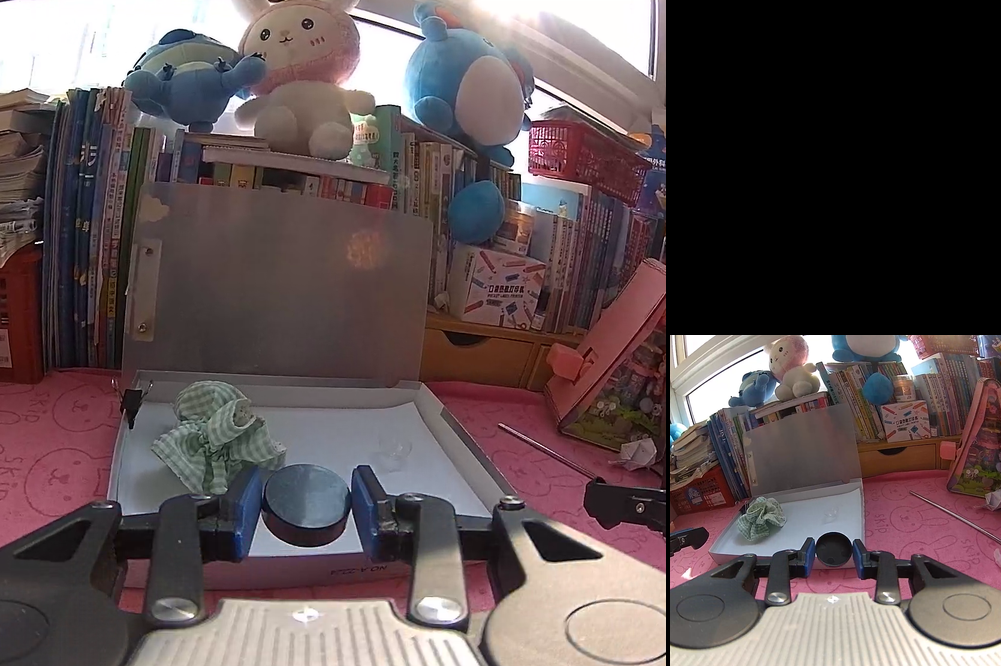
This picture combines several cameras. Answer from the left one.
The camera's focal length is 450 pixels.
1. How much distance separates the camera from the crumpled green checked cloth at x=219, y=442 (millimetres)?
Around 305 millimetres
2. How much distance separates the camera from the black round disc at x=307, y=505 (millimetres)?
Around 129 millimetres
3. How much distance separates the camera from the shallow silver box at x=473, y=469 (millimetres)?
Around 375 millimetres
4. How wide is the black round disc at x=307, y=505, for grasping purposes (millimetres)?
Around 26 millimetres
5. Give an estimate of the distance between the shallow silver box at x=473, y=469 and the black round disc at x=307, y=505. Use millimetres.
Around 292 millimetres
